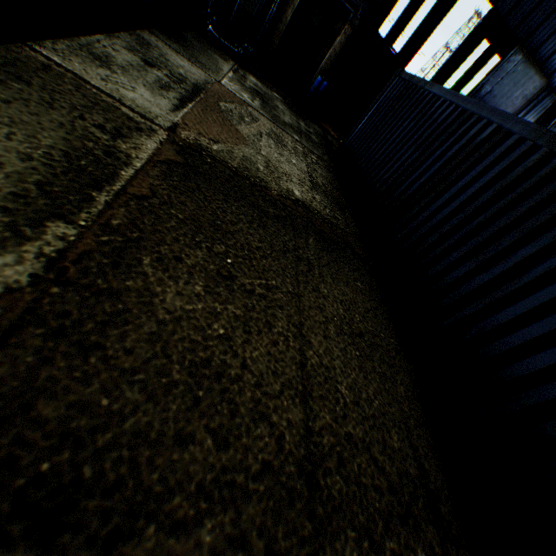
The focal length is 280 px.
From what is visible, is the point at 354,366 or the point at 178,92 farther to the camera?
the point at 178,92

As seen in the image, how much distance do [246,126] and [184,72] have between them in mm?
1786

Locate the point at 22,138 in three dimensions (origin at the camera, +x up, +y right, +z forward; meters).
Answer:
(1.25, -2.29, 2.48)

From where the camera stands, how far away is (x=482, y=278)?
12.0 feet

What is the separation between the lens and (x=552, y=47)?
2086 cm

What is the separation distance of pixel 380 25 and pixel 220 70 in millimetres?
19440

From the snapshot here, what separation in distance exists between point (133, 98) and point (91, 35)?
1.75 metres

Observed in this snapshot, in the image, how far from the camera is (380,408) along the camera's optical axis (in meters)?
2.95

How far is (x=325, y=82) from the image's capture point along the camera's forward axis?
35.9 feet

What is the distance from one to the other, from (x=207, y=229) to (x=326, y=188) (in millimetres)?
4530

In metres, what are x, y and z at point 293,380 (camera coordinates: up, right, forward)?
(-0.93, 0.14, 2.52)

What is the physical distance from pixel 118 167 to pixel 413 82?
816 cm

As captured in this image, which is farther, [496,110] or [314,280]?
[496,110]

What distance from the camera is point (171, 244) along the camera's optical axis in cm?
272

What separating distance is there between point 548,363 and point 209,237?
3.68 metres

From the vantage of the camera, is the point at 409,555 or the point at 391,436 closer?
the point at 409,555

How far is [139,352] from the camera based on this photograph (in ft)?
6.28

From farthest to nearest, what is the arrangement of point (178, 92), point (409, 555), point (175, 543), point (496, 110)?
point (178, 92)
point (496, 110)
point (409, 555)
point (175, 543)

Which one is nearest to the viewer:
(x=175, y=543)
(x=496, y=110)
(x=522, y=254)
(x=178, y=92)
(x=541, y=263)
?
(x=175, y=543)

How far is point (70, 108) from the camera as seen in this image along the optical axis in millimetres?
3143

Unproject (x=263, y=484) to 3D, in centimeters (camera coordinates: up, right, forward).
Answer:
(-137, -9, 184)

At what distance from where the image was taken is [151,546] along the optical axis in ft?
4.50

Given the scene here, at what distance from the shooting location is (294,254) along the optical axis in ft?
13.0
